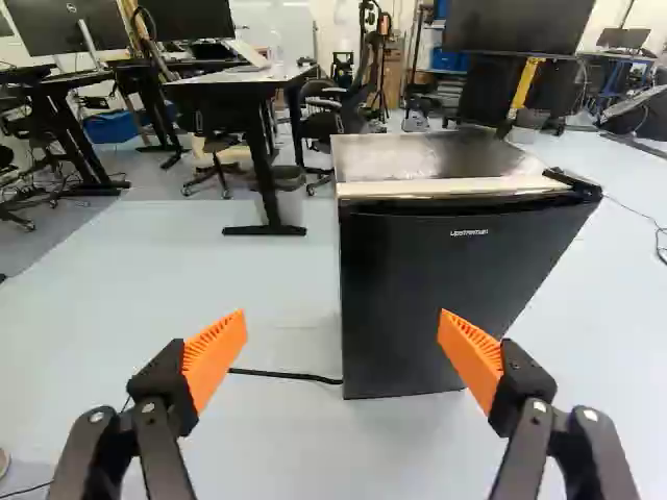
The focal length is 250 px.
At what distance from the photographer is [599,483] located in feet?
0.25

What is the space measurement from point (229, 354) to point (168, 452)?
0.07 meters

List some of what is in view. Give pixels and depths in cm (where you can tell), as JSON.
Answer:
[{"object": "fridge door", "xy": [438, 303]}, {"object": "hinge bracket", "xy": [573, 185], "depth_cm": 45.3}, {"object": "table", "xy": [235, 78], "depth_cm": 113.7}]

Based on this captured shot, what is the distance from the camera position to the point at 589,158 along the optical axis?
9.568ft

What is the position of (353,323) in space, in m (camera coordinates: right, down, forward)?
(0.025, 0.157, 0.610)

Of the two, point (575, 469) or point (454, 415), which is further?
point (454, 415)

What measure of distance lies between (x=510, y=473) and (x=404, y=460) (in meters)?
0.80

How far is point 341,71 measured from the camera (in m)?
3.28

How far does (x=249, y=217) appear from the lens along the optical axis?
1.69 metres

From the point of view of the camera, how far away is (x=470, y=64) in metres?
3.23

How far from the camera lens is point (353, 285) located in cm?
52.4

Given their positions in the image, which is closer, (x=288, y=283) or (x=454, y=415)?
(x=454, y=415)

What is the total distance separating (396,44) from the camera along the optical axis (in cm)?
411.6

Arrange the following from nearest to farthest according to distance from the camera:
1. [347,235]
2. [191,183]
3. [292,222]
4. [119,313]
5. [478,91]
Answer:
[347,235]
[119,313]
[292,222]
[191,183]
[478,91]

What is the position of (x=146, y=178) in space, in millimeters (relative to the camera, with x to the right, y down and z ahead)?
(-1781, -728, 2230)

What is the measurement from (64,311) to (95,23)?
1857 mm

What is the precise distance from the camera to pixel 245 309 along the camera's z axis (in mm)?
1096

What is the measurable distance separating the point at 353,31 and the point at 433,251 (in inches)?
134.97
